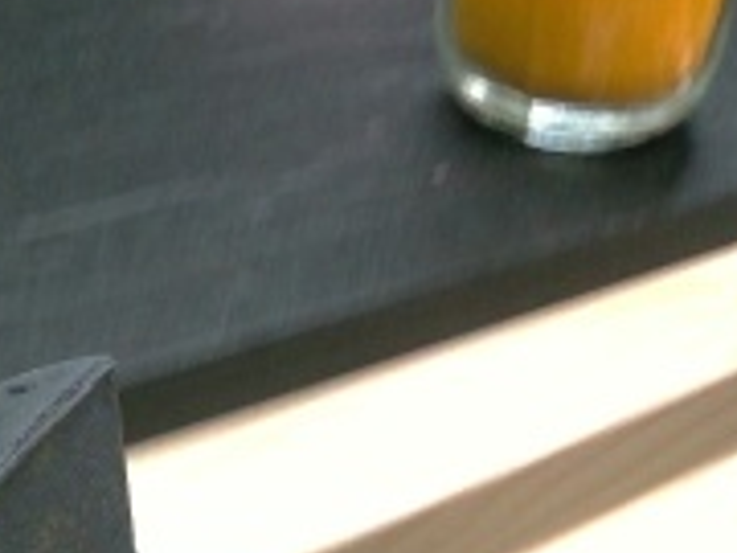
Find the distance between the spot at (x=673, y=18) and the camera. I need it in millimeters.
It's roughly 173 mm from the lens.
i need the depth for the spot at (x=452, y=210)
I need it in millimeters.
It's about 167 mm away.
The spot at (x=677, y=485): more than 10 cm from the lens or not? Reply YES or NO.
YES.
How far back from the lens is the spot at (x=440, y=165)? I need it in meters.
Estimated at 0.180 m.
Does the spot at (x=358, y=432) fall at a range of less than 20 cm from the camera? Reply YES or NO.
NO.
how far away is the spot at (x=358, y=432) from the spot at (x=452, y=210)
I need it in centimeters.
About 23.1 cm.
